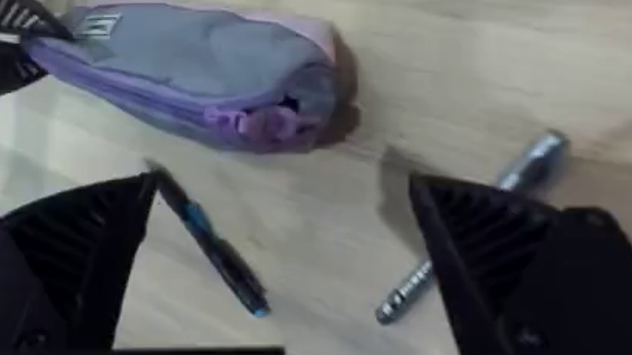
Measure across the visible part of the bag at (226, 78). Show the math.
Physical span ≈ 18.6 cm
Opposite edges: (34, 59), (336, 89)
Span in the image = √((336 - 34)² + (89 - 59)²) = 303 px
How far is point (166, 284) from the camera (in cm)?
43.5
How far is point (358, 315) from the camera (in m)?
0.343
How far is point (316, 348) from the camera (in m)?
0.361
